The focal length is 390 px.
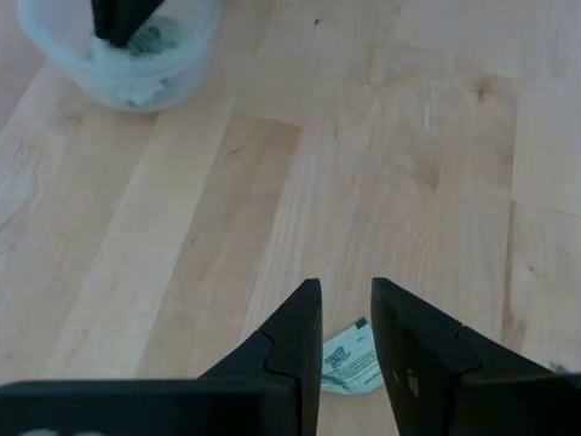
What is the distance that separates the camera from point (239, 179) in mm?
240

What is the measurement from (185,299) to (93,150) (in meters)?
0.114

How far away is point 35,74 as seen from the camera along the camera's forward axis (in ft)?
0.894

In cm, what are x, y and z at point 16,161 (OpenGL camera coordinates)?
(-16.9, 3.5, -24.7)

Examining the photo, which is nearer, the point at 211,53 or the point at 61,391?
the point at 61,391

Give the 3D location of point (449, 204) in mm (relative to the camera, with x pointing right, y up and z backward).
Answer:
(96, 8, -232)

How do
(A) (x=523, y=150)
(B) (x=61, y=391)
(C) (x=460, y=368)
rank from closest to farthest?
1. (B) (x=61, y=391)
2. (C) (x=460, y=368)
3. (A) (x=523, y=150)

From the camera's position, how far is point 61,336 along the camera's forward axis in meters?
0.206

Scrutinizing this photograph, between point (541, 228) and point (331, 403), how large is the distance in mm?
159

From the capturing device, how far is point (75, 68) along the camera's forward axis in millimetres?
233

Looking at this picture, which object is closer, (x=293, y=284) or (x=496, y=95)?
(x=293, y=284)

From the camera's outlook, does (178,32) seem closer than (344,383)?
No

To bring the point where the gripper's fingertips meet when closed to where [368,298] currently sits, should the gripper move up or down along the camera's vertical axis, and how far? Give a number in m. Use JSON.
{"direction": "down", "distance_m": 0.024}

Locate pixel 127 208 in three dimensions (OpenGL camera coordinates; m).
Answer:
(-0.095, 0.005, -0.234)

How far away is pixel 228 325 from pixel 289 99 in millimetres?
149

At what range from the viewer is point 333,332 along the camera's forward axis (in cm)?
20.5

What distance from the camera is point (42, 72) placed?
27.3cm

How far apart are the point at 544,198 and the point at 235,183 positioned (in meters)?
0.190

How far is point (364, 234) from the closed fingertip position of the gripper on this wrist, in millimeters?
121

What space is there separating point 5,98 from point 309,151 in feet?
0.669

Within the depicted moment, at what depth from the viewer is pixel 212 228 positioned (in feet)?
0.749

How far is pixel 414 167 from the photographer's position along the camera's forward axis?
242 millimetres

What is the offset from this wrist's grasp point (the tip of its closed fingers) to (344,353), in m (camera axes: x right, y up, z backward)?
(0.013, -0.049, -0.090)

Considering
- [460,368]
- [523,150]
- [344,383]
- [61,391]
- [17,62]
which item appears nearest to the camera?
[61,391]

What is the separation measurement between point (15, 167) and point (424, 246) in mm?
251

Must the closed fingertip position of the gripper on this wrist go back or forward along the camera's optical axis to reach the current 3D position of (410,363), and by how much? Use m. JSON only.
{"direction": "back", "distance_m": 0.034}

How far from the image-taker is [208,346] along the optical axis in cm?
20.3
